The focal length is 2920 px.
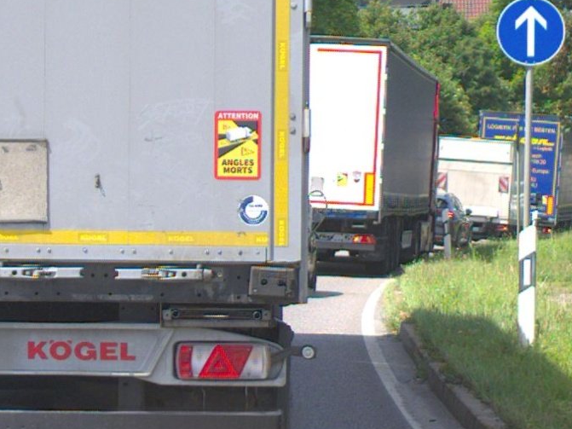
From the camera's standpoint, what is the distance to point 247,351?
10.7 m

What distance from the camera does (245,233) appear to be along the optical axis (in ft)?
34.5

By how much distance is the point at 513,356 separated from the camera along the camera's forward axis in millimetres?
20168

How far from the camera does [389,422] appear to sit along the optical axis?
1763 cm

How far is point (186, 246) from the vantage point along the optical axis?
34.4 ft

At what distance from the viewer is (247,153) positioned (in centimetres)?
1054

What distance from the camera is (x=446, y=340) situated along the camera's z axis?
24.0m
